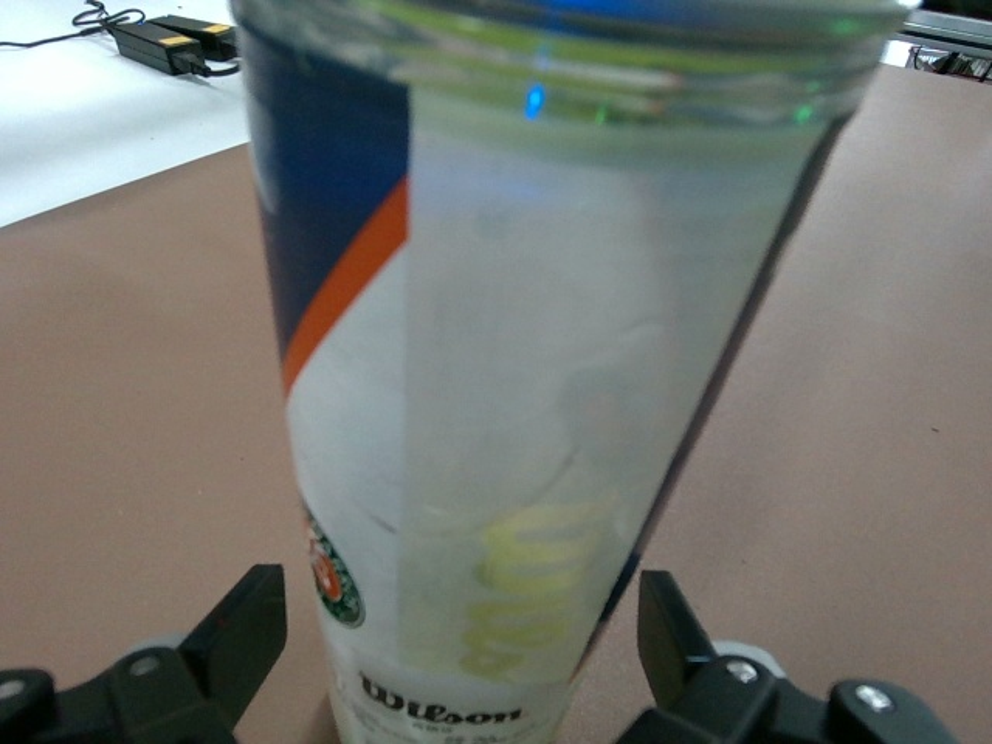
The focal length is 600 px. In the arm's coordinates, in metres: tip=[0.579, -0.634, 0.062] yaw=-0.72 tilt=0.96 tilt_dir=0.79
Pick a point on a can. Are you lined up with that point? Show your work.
Can: at (535, 583)
Spot straight below the gripper: (457, 696)
Gap right in the picture ≈ 0.012 m
Gap up in the picture ≈ -0.027 m (as if seen from straight overhead; perspective puts the point's pixel above the landing spot)
Picture right, in the arm's axes = (cos(yaw), sin(yaw)) = (cos(-0.72), sin(-0.72)) = (0.752, -0.659)
Picture up, in the arm's axes = (-sin(yaw), cos(yaw)) = (0.659, 0.752)
Move = gap right × picture right + gap up × picture up = 0.012 × (0.752, -0.659) + (-0.027) × (0.659, 0.752) = (-0.009, -0.028) m
New position = tip + move = (0.579, -0.634) + (-0.009, -0.028) = (0.570, -0.662) m
Length of the move = √((-0.009)² + (-0.028)²) = 0.029 m
Lined up (within 0.02 m)? 0.029 ≥ 0.02, so no
